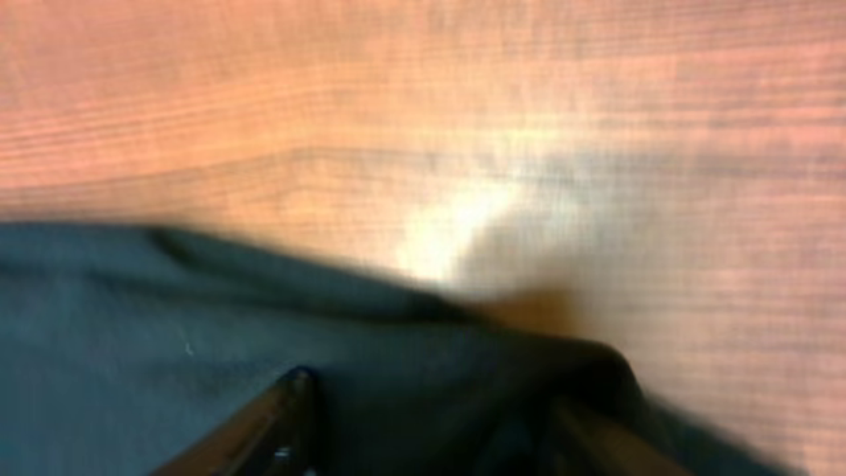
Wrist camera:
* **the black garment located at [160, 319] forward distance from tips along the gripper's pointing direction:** 48 millimetres
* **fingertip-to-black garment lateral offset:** 88 millimetres to the left
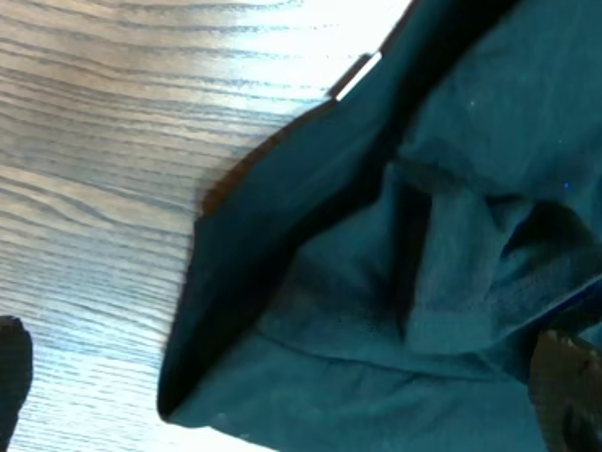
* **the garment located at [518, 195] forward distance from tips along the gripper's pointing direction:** 136 millimetres
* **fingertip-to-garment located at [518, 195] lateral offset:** 106 millimetres to the right
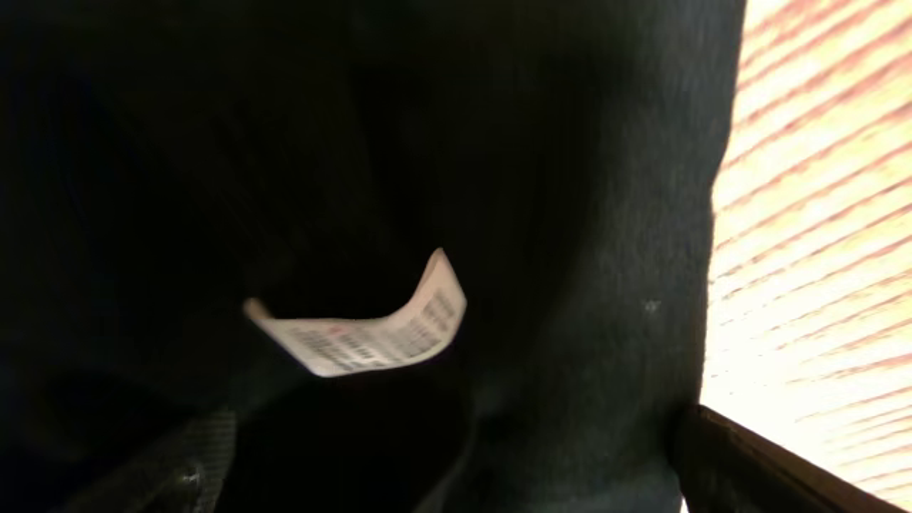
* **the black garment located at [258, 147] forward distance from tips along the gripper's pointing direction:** 32 millimetres
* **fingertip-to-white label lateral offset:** 29 millimetres to the left
